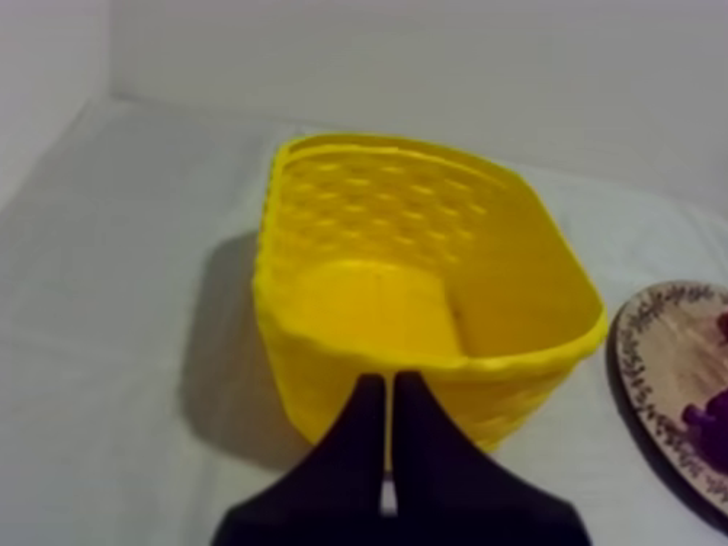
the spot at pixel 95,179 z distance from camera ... 52 cm
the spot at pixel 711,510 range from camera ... 32 cm
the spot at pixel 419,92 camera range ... 66 cm
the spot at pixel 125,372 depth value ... 34 cm
